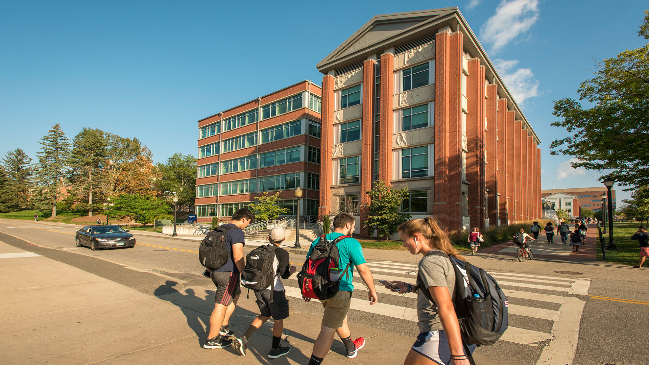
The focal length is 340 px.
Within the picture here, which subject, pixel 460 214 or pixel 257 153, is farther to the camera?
pixel 257 153

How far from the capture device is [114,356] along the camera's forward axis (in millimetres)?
4004

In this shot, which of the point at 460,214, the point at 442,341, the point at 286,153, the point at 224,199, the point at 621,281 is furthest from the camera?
the point at 224,199

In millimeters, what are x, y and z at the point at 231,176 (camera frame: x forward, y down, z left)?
(44719, -833, 12409)

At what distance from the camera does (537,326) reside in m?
5.35

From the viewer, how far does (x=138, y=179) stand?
62062 millimetres

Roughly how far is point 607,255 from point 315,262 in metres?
18.6

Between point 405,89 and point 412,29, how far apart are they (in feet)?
14.5

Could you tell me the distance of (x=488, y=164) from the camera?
32.3m

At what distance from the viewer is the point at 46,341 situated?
4457mm

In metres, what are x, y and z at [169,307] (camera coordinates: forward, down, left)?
(6.18, 2.30, 2.86)

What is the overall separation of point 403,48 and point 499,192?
18.7 meters

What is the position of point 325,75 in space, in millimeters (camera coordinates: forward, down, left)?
(31359, -9965, -79)

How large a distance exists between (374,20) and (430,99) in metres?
8.83

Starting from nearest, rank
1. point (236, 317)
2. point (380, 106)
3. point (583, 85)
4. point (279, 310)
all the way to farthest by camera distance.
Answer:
point (279, 310) < point (236, 317) < point (583, 85) < point (380, 106)

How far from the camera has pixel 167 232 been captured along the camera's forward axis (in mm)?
36344

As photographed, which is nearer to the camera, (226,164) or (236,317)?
(236,317)

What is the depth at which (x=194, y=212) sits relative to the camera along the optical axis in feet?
243

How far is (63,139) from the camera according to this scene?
78.1m

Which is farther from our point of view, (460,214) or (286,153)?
(286,153)

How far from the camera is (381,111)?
2725 centimetres

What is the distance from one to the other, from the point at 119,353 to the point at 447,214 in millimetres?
22183

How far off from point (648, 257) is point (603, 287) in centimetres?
550
